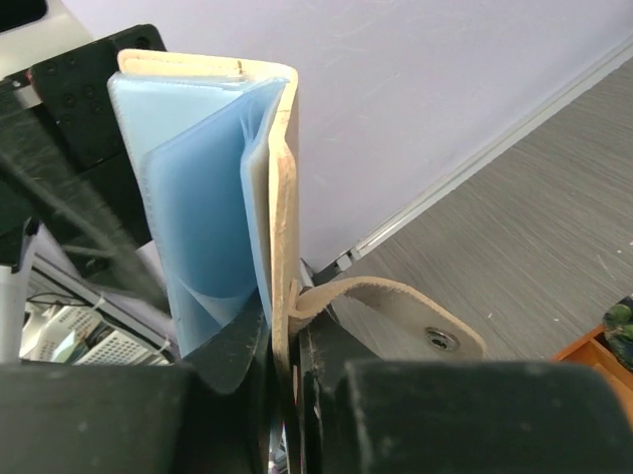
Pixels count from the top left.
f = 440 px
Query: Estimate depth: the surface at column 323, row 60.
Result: 62.0 cm, roughly.
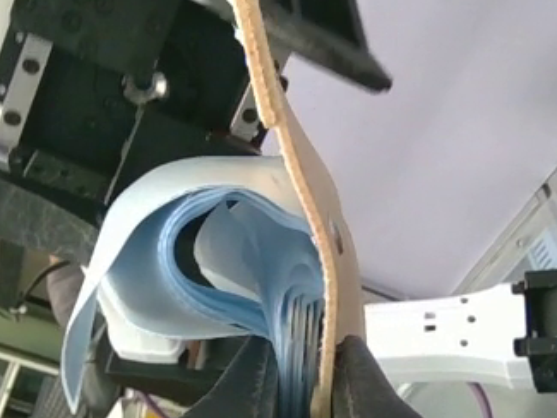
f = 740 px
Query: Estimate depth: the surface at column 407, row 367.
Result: 52.3 cm, roughly.
